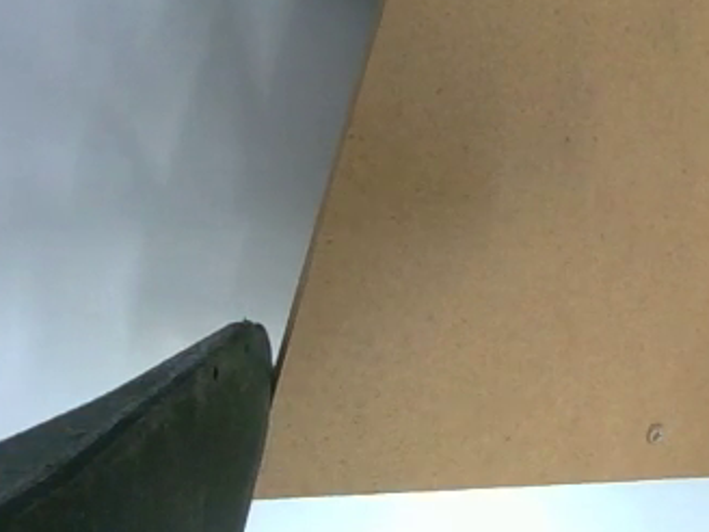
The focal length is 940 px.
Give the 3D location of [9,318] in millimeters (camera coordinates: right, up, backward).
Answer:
(-57, -9, -175)

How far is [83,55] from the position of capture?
16.4 cm

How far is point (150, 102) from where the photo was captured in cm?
17.2

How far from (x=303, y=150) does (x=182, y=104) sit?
0.079 feet

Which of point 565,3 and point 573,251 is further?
point 573,251

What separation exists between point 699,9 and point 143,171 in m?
0.111

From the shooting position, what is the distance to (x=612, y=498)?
0.257 m

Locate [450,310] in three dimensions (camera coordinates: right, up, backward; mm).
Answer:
(18, -8, -175)

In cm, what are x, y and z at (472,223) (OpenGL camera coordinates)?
(2.2, 0.8, -17.1)

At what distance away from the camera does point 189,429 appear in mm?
120

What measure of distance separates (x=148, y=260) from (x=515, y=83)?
74 mm

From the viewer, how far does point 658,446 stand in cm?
21.6

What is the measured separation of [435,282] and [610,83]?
51mm

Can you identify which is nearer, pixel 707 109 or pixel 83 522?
pixel 83 522

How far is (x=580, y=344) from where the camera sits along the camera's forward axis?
0.193 m

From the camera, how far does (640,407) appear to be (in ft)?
0.685

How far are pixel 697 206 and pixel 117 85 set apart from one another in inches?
4.67

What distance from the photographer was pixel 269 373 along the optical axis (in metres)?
0.153

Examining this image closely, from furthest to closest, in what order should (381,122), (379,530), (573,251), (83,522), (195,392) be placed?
(379,530), (573,251), (381,122), (195,392), (83,522)

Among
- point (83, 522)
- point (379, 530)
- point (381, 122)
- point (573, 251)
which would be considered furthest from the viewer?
point (379, 530)

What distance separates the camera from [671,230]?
0.640ft

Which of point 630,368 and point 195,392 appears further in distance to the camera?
point 630,368

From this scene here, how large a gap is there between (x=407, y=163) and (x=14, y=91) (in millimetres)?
63
